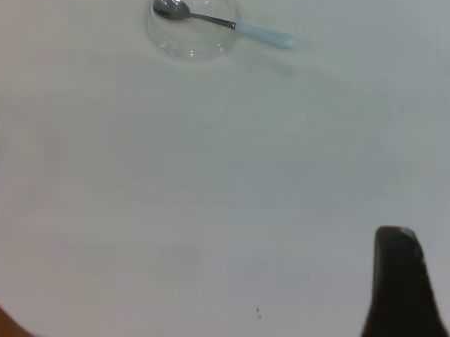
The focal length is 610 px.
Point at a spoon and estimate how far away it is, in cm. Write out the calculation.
Pixel: (168, 6)
Edge pixels: (153, 1), (290, 49)
Apparent span = √((290 − 153)² + (49 − 1)²) = 145 px
Actual span ≈ 13.2 cm
Distance from the camera = focal length × actual span ÷ apparent span = 610 × 13.2 ÷ 145 = 55.5 cm
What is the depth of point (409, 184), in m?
0.501
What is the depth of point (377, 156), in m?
0.510
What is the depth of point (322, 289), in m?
0.452
